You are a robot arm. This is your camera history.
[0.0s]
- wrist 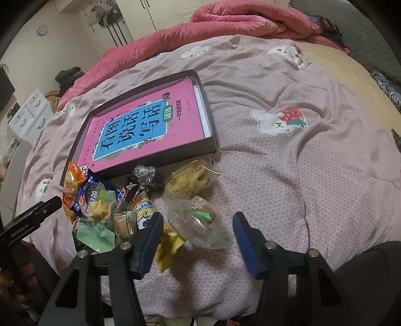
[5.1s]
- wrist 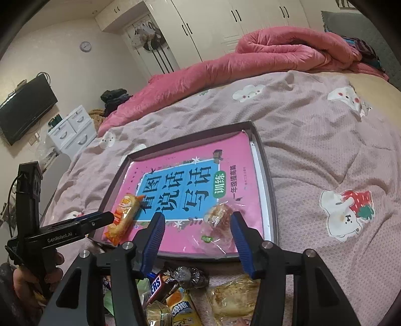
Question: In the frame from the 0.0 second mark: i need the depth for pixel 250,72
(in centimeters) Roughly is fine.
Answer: 26 cm.

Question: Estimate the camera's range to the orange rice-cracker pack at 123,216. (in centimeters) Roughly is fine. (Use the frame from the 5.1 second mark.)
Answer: 23 cm.

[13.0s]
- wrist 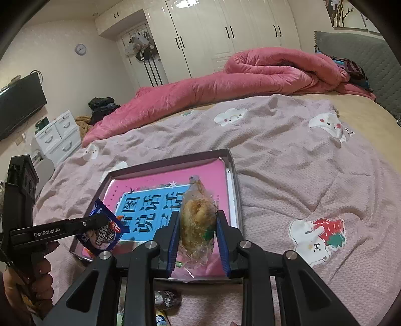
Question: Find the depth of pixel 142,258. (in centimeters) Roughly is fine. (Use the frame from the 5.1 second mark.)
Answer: 7 cm.

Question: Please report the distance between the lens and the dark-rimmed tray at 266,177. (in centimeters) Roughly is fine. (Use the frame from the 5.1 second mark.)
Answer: 18 cm.

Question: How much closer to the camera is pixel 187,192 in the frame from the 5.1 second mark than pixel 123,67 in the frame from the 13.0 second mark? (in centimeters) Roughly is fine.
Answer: 217 cm.

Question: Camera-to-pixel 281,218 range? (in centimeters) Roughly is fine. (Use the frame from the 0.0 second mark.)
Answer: 14 cm.

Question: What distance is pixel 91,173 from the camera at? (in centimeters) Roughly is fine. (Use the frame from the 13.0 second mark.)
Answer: 43 cm.

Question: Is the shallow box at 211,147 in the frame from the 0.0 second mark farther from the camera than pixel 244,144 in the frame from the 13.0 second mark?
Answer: No.

